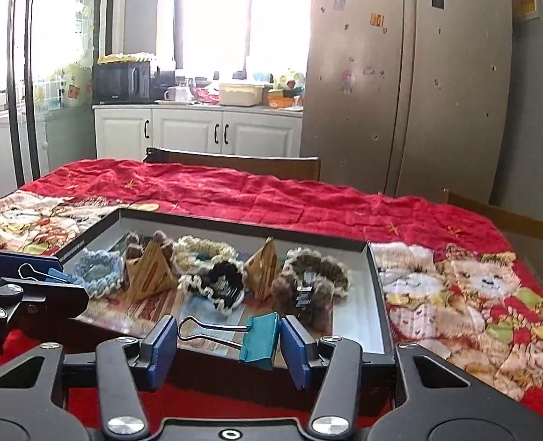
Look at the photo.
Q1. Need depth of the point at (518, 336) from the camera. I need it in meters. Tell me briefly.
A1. That's 0.29 m.

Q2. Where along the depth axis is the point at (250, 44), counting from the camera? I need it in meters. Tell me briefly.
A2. About 2.08 m from the camera.

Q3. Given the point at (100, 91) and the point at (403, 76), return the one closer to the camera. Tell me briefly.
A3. The point at (403, 76) is closer.

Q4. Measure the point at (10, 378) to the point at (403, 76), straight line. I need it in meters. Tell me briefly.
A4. Somewhere around 1.49 m.

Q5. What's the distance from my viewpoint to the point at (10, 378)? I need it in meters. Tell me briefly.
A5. Roughly 0.06 m.

